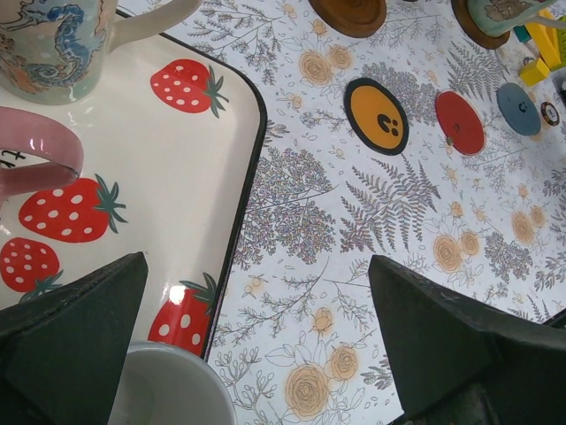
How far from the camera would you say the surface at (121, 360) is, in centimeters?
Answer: 12 cm or so.
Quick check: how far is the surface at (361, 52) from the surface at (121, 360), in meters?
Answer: My estimate is 0.41 m.
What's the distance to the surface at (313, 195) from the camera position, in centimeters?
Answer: About 35 cm from the camera.
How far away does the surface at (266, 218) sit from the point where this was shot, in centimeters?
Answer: I'd estimate 32 cm.
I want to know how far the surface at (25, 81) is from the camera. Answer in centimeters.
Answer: Around 23 cm.
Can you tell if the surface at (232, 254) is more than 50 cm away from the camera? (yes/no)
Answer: no
